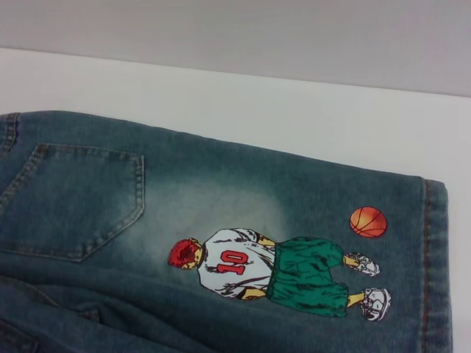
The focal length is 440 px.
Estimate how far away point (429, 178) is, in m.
0.373
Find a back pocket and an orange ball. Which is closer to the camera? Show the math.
Back pocket: pixel (74, 196), depth ≈ 39.7 cm
Orange ball: pixel (369, 223), depth ≈ 34.7 cm
Comparison: 34.7 < 39.7
Answer: orange ball
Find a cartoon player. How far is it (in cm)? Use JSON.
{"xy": [241, 265], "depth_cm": 34.0}
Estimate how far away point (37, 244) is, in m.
0.371
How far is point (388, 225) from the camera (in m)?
0.343
